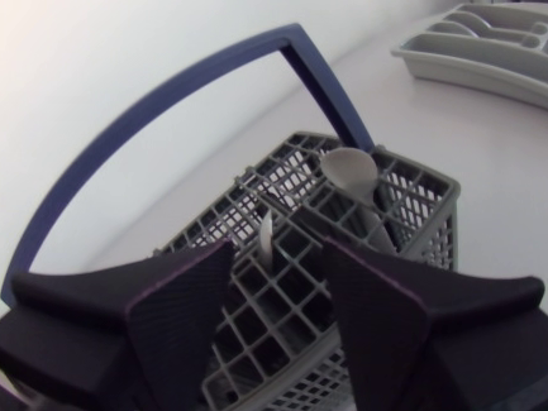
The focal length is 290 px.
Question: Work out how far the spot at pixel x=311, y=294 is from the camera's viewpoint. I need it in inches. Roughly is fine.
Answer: Looks like 5 in.

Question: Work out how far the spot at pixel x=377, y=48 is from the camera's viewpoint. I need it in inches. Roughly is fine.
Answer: Looks like 23 in.

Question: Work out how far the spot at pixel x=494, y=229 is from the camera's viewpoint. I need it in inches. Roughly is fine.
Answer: Looks like 8 in.

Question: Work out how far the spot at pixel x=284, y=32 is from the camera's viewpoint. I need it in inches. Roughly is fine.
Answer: Looks like 5 in.

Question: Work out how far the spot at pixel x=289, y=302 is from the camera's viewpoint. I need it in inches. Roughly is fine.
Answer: Looks like 5 in.

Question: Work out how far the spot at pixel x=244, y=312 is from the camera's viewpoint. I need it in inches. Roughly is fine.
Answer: Looks like 5 in.

